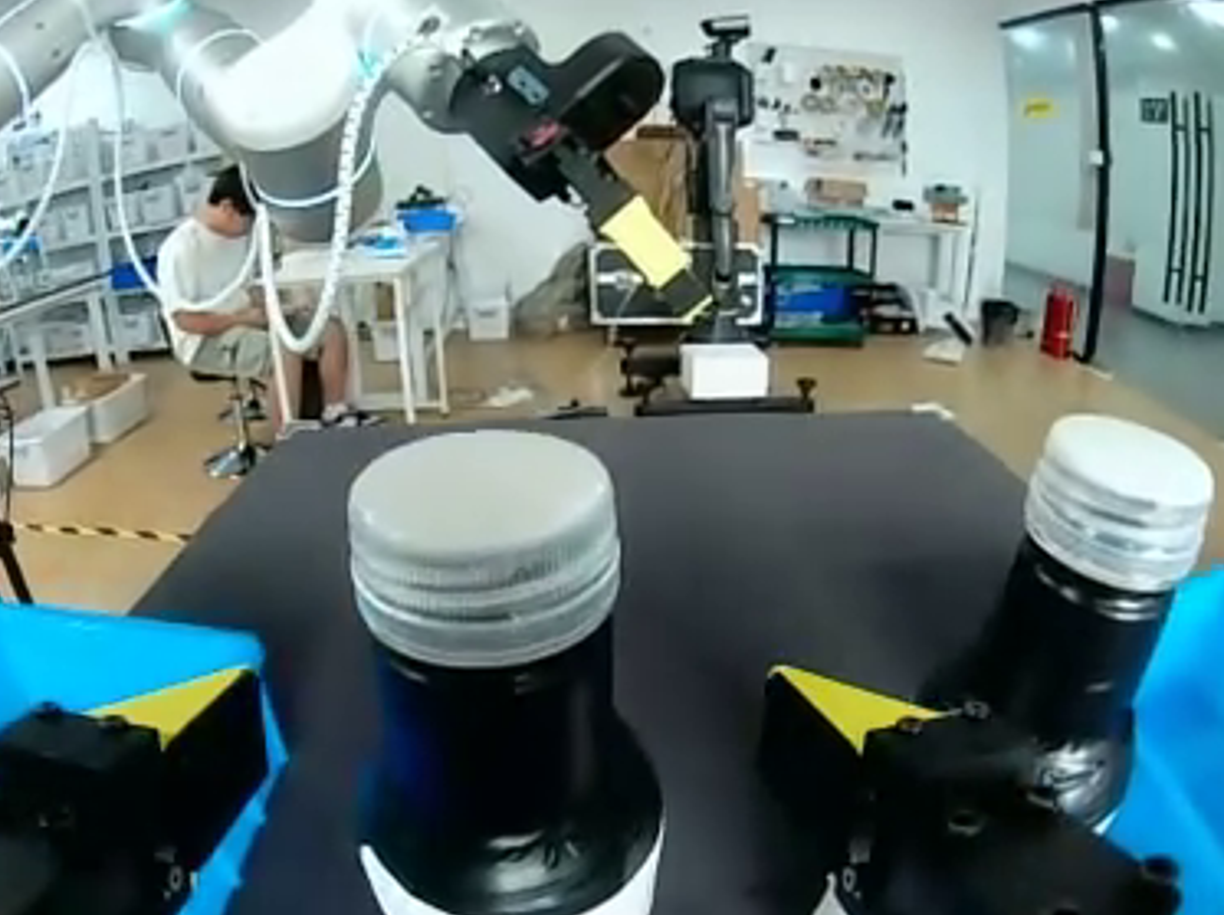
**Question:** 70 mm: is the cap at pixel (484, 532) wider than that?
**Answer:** No.

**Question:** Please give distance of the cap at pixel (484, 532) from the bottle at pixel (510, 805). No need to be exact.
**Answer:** About 47 mm.

